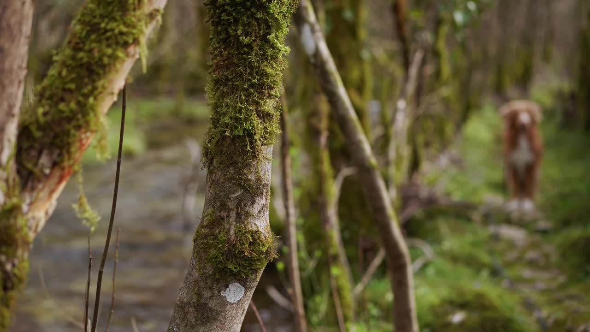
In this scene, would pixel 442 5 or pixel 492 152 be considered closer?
pixel 442 5

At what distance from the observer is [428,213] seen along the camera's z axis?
811 centimetres

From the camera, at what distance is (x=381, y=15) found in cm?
1734

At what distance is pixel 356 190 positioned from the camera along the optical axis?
621 centimetres

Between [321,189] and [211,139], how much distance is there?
7.48 ft

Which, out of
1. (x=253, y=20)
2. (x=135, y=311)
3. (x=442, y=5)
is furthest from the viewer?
(x=135, y=311)

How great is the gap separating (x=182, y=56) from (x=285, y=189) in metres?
24.1

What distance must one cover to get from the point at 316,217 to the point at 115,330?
8.42ft

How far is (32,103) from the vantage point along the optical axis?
2361mm

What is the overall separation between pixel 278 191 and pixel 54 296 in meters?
3.40

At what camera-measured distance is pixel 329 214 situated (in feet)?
12.8

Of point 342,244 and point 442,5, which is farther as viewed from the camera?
point 342,244

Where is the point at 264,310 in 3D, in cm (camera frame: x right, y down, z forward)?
(-36, 173, 621)

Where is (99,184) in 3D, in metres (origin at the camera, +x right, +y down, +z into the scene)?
(-4.18, 0.40, 11.10)

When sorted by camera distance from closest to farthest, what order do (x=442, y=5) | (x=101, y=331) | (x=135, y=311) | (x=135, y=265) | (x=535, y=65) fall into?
(x=442, y=5)
(x=101, y=331)
(x=135, y=311)
(x=135, y=265)
(x=535, y=65)

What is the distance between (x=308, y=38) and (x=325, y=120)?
1.56m

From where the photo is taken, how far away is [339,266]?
423 cm

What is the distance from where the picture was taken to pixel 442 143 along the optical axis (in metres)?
13.1

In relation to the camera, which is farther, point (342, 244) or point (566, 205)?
point (566, 205)

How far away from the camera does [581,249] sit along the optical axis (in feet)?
20.8

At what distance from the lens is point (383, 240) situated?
10.5 ft

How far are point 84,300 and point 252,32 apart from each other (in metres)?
5.64

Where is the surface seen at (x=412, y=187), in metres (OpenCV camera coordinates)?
(1.72, 0.31, 7.62)
